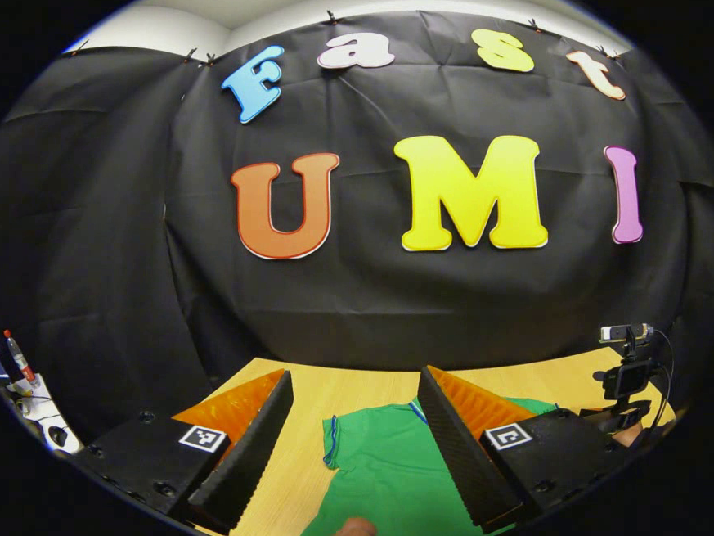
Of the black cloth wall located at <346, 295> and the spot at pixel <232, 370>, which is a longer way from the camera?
spot at pixel <232, 370>
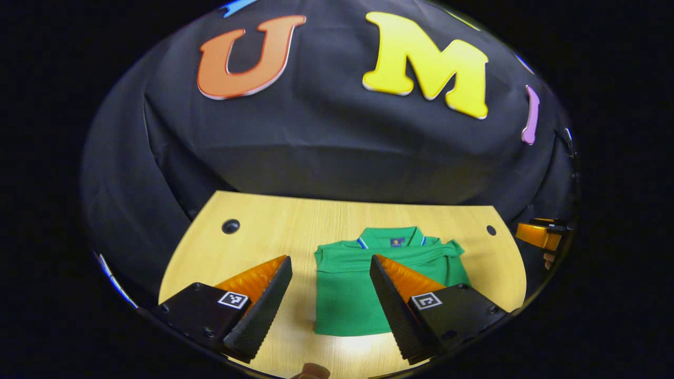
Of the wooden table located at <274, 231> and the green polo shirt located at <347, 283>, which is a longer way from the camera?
wooden table
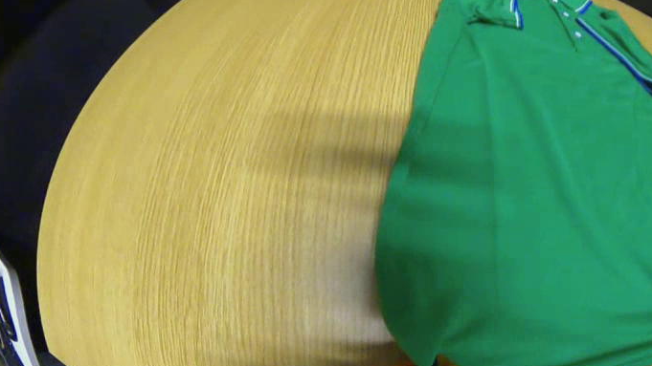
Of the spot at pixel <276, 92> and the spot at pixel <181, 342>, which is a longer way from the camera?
spot at pixel <276, 92>
